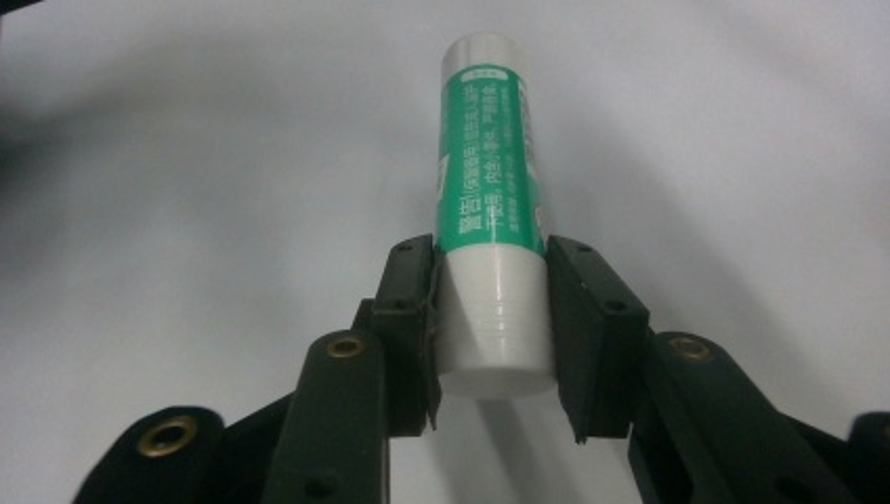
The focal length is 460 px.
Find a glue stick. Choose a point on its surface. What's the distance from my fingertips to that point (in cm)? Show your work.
Where the fingertips would meet: pixel (480, 278), depth ≈ 11.2 cm
Glue stick: pixel (492, 322), depth ≈ 7.4 cm
Ahead = object depth − fingertip depth = 7.4 − 11.2 = -3.8 cm
Right of the fingertips ≈ -0.1 cm
Down from the fingertips ≈ 0.5 cm
Straight-line distance = √(ahead² + right² + down²) = √((-3.8)² + (-0.1)² + 0.5²) = 3.8 cm
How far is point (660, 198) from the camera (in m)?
0.16
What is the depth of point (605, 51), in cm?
20.4
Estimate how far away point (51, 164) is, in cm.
19.9
